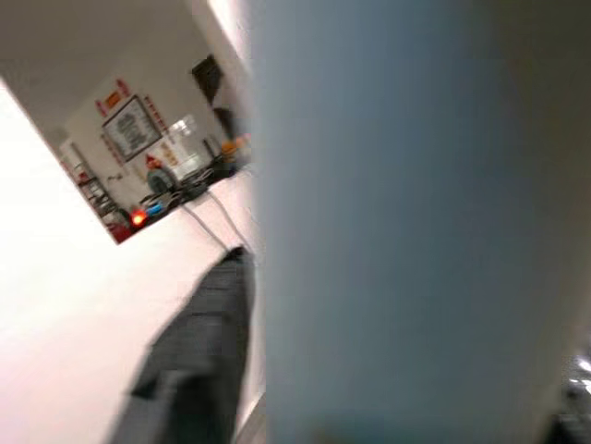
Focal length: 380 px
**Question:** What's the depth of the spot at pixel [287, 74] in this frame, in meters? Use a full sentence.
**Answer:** Seen from the camera, the spot at pixel [287, 74] lies at a depth of 0.050 m.

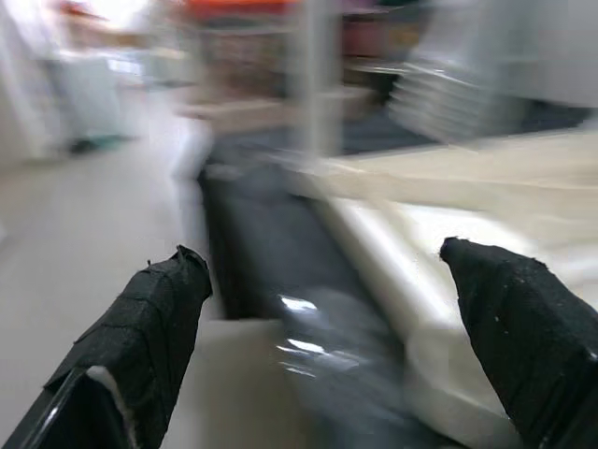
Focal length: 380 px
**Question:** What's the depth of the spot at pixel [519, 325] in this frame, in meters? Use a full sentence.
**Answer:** Seen from the camera, the spot at pixel [519, 325] lies at a depth of 0.074 m.

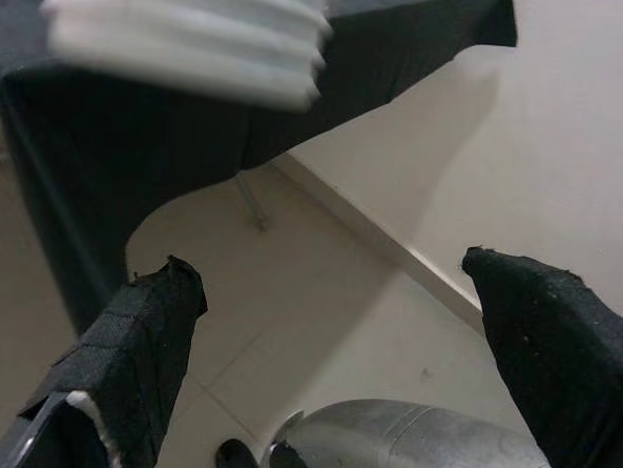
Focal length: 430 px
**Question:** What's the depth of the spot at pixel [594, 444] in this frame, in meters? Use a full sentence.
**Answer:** Seen from the camera, the spot at pixel [594, 444] lies at a depth of 0.066 m.

